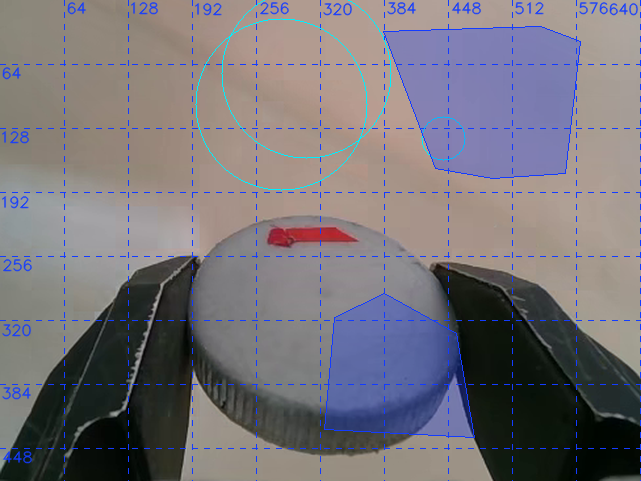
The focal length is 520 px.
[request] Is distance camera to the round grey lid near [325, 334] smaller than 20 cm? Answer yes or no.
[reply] yes
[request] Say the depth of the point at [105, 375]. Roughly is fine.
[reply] Close to 6 cm.
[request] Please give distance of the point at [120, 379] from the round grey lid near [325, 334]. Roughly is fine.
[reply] 3 cm or so.
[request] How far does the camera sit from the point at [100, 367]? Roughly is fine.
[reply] It's 6 cm away.
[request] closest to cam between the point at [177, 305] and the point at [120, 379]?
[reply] The point at [120, 379] is closer to the camera.
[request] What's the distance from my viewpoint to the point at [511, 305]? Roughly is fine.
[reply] Looks like 8 cm.
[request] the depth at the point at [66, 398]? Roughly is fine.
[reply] The depth is 6 cm.
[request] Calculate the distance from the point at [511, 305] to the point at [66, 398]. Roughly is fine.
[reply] 6 cm or so.
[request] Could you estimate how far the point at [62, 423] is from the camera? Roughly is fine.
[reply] Roughly 6 cm.
